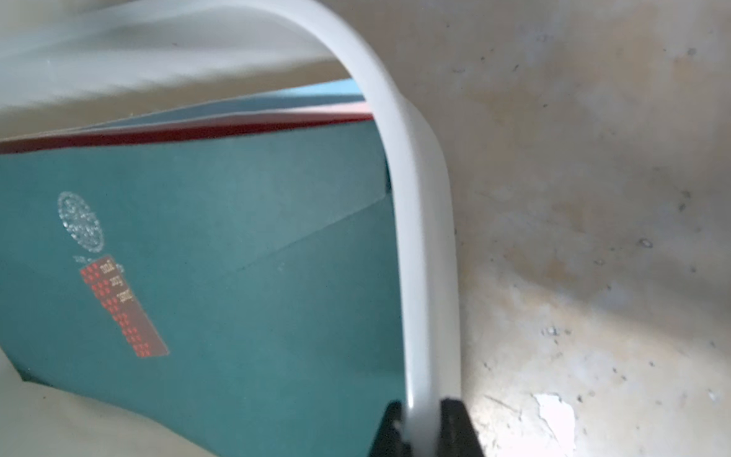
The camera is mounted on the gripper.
measured depth of the surface at x=494, y=330 (centimeters): 15
the dark green envelope at x=250, y=307 camera distance (centimeters): 15
line length the surface at x=485, y=184 to the dark green envelope at x=250, y=307 (centimeters): 9
the surface at x=494, y=330 / the surface at x=472, y=265 distance (centimeters): 2
depth of the surface at x=436, y=392 (centimeters): 8
depth to the surface at x=472, y=265 (centimeters): 15
camera range to the surface at x=115, y=431 (centimeters): 21
camera depth of the surface at x=700, y=289 (centimeters): 12
